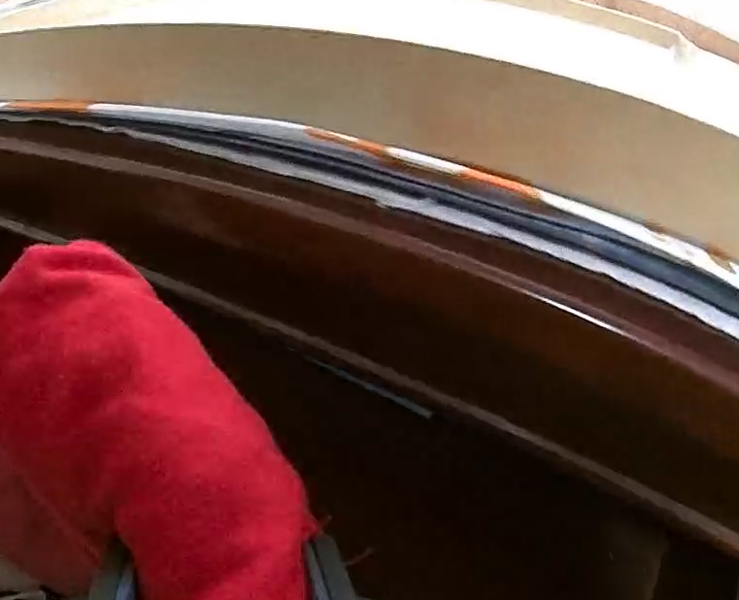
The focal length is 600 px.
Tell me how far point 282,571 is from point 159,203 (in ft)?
0.338

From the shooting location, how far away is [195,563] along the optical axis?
8.6cm

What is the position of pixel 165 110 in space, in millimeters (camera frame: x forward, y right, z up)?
(157, -54, 55)

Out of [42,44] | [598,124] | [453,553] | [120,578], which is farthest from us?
[453,553]

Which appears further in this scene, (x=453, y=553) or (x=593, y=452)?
(x=453, y=553)

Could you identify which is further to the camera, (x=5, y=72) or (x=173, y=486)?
(x=5, y=72)

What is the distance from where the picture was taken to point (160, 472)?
89 mm

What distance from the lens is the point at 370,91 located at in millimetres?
136

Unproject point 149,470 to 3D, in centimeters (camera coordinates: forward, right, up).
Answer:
(8.9, -3.5, -2.7)

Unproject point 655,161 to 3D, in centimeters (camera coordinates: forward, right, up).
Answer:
(11.9, 6.4, 3.2)

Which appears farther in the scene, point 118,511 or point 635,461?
point 635,461

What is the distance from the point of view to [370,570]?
218 mm

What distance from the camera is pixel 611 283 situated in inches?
4.43

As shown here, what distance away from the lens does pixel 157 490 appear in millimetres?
88

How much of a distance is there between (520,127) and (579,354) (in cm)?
5.0

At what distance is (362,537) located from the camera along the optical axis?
23.0cm

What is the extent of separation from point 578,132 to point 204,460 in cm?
10.2

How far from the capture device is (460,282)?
122mm

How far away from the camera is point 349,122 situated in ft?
0.463

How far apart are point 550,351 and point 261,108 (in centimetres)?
9.1

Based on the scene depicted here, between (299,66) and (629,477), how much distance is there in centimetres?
12.2

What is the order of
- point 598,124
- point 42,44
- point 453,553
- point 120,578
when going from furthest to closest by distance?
point 453,553 → point 42,44 → point 598,124 → point 120,578

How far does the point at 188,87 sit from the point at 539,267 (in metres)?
0.102
